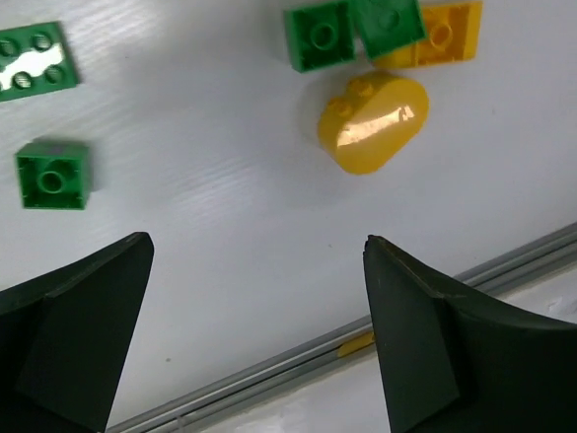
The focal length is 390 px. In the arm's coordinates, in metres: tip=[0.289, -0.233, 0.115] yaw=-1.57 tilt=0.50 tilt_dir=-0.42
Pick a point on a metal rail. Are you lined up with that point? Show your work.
Metal rail: at (546, 255)
Going straight down, the gripper lands at: (222, 158)
Gap right in the picture ~ 0.286 m
Gap up in the picture ~ -0.110 m
Picture right, in the arm's axes = (cos(yaw), sin(yaw)) = (cos(-1.57), sin(-1.57)) = (0.001, -1.000)
Picture up, in the arm's axes = (-sin(yaw), cos(yaw)) = (1.000, 0.001)
Move = gap right * picture right + gap up * picture up = 0.286 * (0.001, -1.000) + (-0.110) * (1.000, 0.001) = (-0.110, -0.286) m
New position = tip + move = (0.289, -0.233) + (-0.110, -0.286) = (0.179, -0.519) m
Length of the move = sqrt((-0.110)**2 + (-0.286)**2) = 0.306 m
Lined up (within 0.02 m)? 0.306 >= 0.02, so no
